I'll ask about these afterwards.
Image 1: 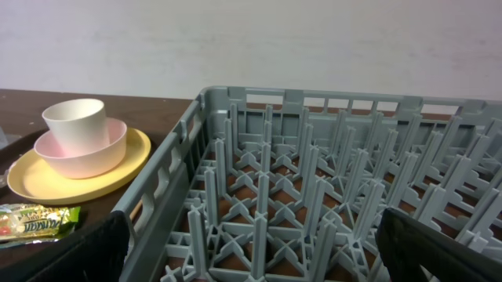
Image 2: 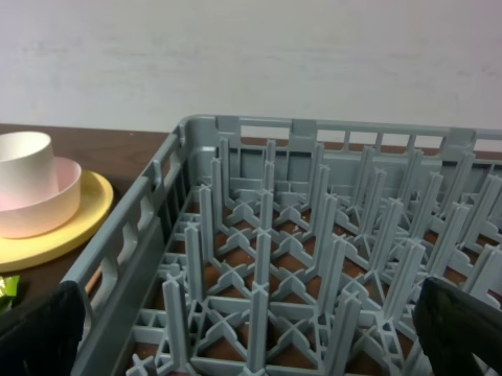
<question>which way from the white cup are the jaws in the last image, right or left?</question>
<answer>right</answer>
